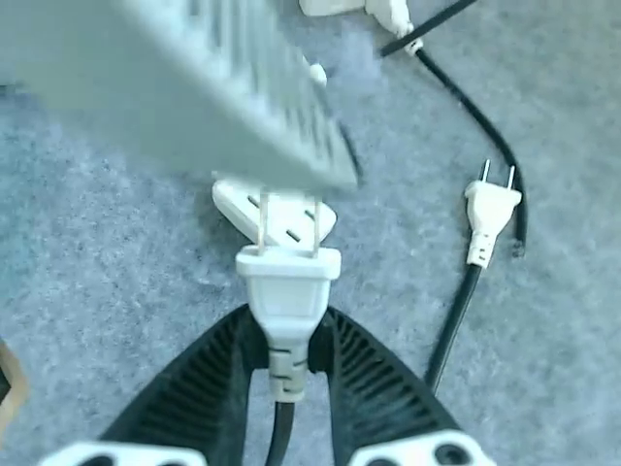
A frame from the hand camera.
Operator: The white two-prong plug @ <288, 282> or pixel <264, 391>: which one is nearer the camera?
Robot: the white two-prong plug @ <288, 282>
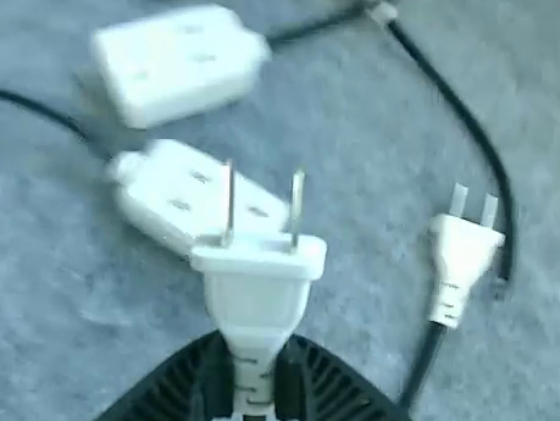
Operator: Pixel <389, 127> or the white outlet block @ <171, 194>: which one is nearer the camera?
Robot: the white outlet block @ <171, 194>
